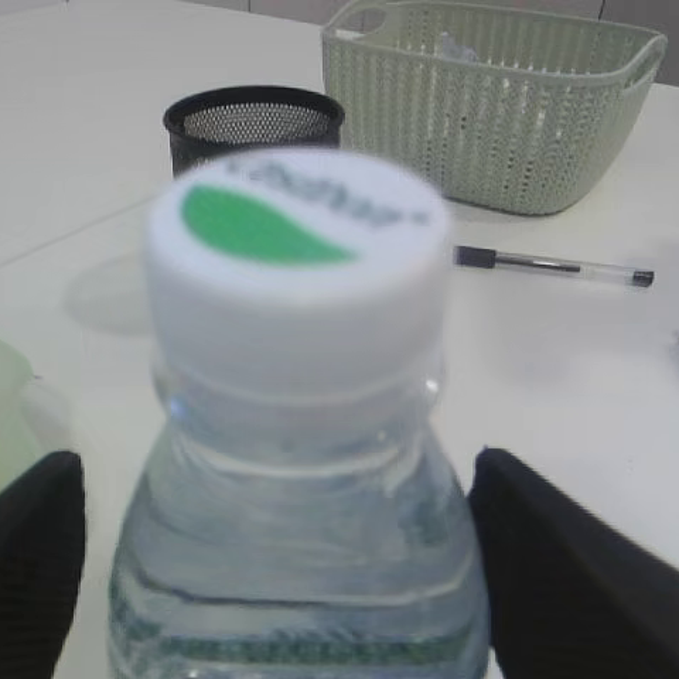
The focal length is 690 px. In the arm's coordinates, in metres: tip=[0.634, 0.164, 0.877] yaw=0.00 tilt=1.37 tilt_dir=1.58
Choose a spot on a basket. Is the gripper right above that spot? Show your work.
Basket: at (518, 128)
Going straight down, the gripper lands: below the picture
Gap right in the picture ≈ 0.146 m
Gap up in the picture ≈ 0.329 m
Picture right, in the arm's axes = (cos(yaw), sin(yaw)) = (cos(0.00), sin(0.00)) = (1.000, 0.000)
Picture up, in the arm's axes = (-sin(yaw), cos(yaw)) = (0.000, 1.000)
Move = gap right × picture right + gap up × picture up = 0.146 × (1.000, 0.000) + 0.329 × (0.000, 1.000) = (0.146, 0.329) m
Target = tip + move = (0.634, 0.164) + (0.146, 0.329) = (0.780, 0.493) m
Distance to move = √(0.146² + 0.329²) = 0.360 m
Lined up (within 0.02 m)? 0.360 ≥ 0.02, so no
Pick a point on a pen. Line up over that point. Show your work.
Pen: at (480, 258)
Going straight down, the gripper lands: below the picture
Gap right in the picture ≈ 0.119 m
Gap up in the picture ≈ 0.273 m
Picture right, in the arm's axes = (cos(yaw), sin(yaw)) = (cos(0.00), sin(0.00)) = (1.000, 0.000)
Picture up, in the arm's axes = (-sin(yaw), cos(yaw)) = (0.000, 1.000)
Move = gap right × picture right + gap up × picture up = 0.119 × (1.000, 0.000) + 0.273 × (0.000, 1.000) = (0.119, 0.273) m
Target = tip + move = (0.634, 0.164) + (0.119, 0.273) = (0.753, 0.437) m
Distance to move = √(0.119² + 0.273²) = 0.298 m
Lined up to begin with (within 0.02 m)? 0.298 ≥ 0.02, so no
